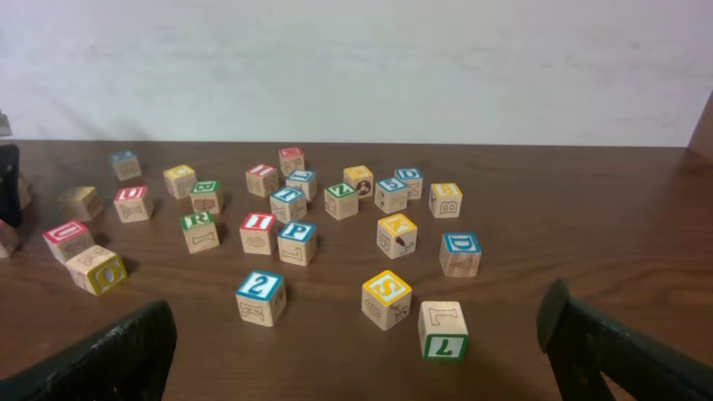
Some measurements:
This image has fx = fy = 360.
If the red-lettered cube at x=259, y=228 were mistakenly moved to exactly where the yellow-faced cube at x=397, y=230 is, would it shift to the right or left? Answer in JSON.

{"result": "right"}

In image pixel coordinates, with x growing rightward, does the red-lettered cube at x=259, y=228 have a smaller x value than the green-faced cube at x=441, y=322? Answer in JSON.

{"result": "yes"}

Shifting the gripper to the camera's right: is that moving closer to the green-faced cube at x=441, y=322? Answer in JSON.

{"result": "yes"}

